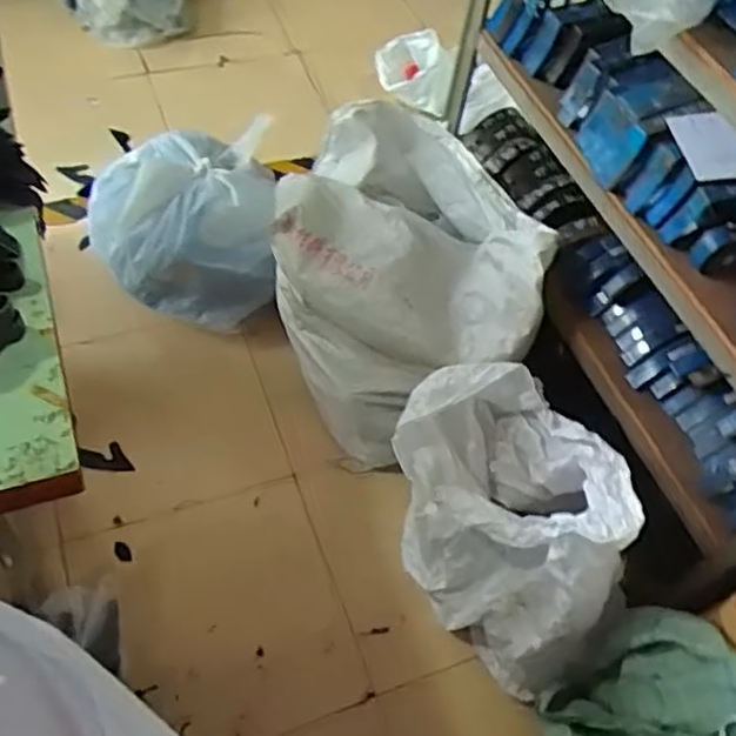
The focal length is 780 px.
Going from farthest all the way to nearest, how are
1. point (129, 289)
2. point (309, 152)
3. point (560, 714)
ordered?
point (309, 152)
point (129, 289)
point (560, 714)

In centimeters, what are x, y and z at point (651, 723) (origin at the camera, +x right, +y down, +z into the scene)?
(41.4, 51.8, 113.3)

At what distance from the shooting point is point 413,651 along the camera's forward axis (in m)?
1.53

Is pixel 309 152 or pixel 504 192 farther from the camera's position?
pixel 309 152

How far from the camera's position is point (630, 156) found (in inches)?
48.26

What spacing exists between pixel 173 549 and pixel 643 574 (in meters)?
0.91

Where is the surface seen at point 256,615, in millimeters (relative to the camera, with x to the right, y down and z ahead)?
(-221, 493, 1549)

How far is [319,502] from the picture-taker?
5.358 feet

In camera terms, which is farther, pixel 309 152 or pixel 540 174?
pixel 309 152

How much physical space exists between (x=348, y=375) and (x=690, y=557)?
0.72 metres

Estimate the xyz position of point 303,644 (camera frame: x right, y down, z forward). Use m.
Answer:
(-0.127, 0.547, 1.536)

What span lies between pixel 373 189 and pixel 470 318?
379 mm

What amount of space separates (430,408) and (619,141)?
544 millimetres

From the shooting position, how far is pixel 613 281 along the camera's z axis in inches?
57.57

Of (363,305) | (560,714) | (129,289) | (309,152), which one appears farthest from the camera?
(309,152)

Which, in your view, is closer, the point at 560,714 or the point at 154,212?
the point at 560,714

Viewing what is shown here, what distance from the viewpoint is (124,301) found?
69.33 inches

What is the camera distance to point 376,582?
5.135 ft

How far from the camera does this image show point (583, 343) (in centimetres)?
153.9

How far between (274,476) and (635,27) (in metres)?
1.07

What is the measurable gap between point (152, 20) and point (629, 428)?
149.1cm

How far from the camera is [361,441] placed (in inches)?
64.95

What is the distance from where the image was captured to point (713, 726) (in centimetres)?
104.3
